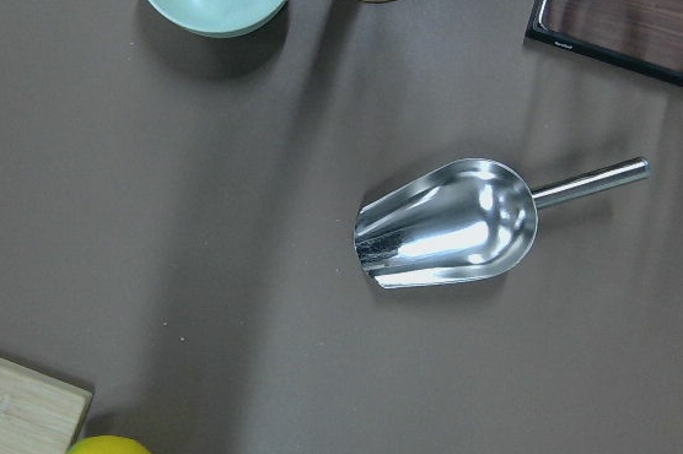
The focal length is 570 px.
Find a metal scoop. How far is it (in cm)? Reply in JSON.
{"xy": [458, 223], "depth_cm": 47.3}
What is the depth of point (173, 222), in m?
0.489
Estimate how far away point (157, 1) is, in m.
0.458
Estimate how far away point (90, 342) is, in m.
0.479
